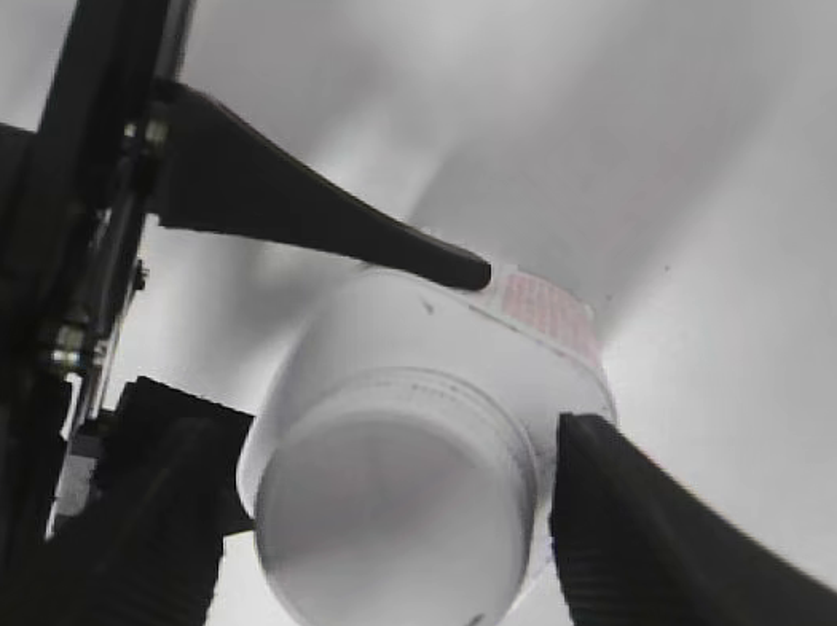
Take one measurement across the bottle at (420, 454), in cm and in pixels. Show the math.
True size ≈ 5.3 cm
Edges: (271, 387), (549, 513)
Size in pixels = sqrt((549 - 271)^2 + (513 - 387)^2) = 305 px
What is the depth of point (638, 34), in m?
0.201
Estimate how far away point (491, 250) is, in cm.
22.1
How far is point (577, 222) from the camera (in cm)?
21.4
